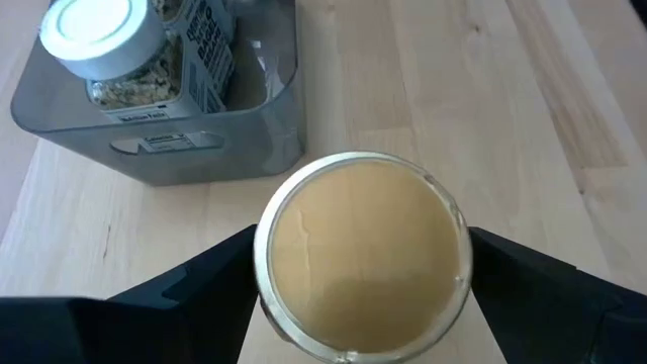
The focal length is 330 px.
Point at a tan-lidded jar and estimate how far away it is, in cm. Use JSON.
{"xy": [362, 246], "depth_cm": 8.6}
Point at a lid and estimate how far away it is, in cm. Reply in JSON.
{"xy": [102, 34], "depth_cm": 12.7}
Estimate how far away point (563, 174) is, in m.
0.205
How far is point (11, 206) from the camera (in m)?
0.228
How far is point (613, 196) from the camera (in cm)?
19.8
